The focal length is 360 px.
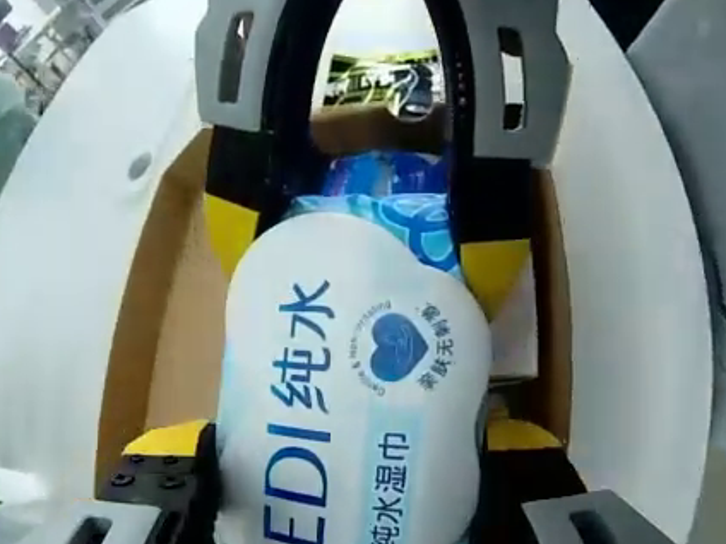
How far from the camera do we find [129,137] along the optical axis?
0.408 m

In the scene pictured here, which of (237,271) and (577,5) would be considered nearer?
(237,271)

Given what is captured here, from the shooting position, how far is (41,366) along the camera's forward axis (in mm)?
306

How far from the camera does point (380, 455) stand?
8.0 centimetres

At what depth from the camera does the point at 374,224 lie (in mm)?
100

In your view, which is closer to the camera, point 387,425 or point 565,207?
point 387,425

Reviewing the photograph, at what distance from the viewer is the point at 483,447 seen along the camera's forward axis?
0.280ft

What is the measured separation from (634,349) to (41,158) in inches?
36.88

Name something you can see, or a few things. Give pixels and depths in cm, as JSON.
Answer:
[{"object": "wet wipes pack", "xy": [353, 401], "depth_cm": 8.5}, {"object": "open shoe box", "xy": [160, 315], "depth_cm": 27.3}]

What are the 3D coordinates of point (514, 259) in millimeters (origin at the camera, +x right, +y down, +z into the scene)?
(42, -3, 95)

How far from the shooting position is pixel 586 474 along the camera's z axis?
18.7 centimetres

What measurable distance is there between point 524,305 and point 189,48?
1.984 feet

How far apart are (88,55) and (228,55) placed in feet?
3.497

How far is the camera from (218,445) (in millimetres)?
89

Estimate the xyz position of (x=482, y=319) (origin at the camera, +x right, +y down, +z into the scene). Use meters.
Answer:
(0.032, 0.012, 0.092)

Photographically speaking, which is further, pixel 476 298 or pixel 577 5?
pixel 577 5

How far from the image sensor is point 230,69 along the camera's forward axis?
8.5 centimetres

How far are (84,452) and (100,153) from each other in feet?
1.374
